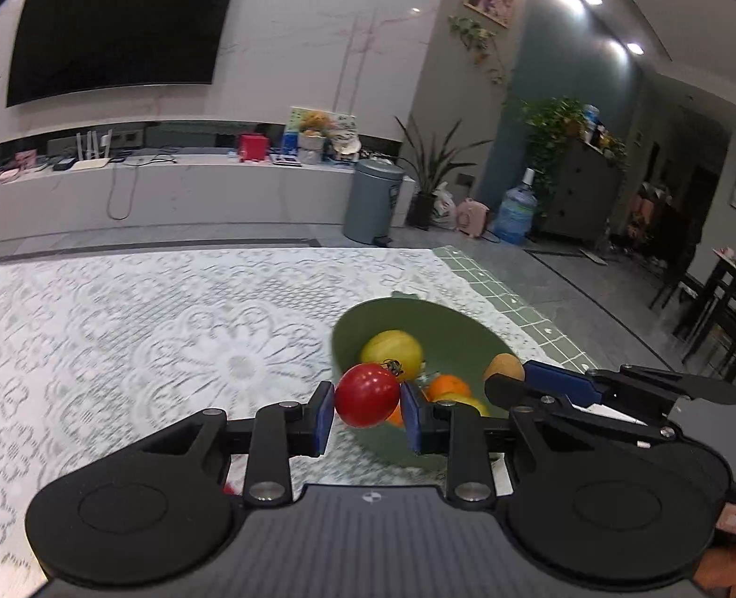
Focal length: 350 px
Quick check: how far is the spot at pixel (168, 307) from the red tomato at (366, 400)? In centimetres, please. Answer in JSON.
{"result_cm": 37.0}
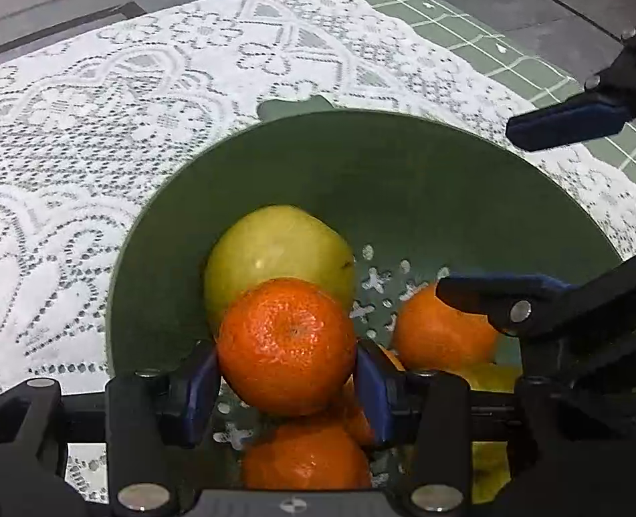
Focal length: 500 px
Quick check: how far is the orange at (285, 345) from the green bowl at (396, 187)? In centimetres, please. Answer in JSON.
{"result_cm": 13.0}
